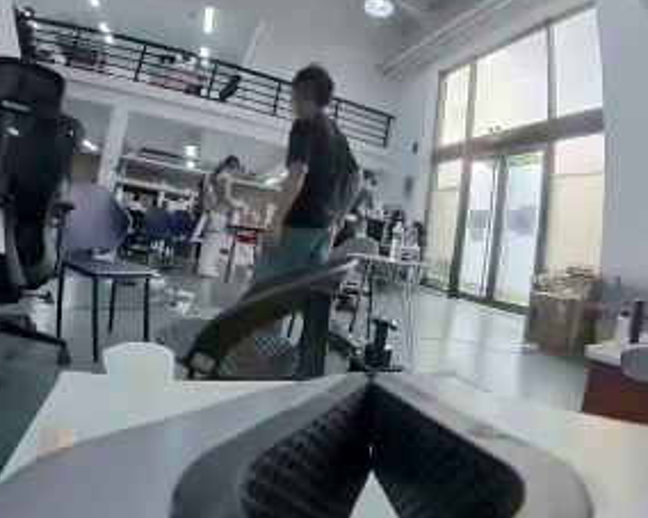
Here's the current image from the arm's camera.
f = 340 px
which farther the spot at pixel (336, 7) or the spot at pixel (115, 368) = The spot at pixel (336, 7).
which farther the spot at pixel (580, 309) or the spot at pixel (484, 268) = The spot at pixel (484, 268).
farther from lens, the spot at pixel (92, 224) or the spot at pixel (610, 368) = The spot at pixel (92, 224).
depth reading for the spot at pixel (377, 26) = 6.25 m.
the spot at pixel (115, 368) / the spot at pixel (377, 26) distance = 7.85 m.
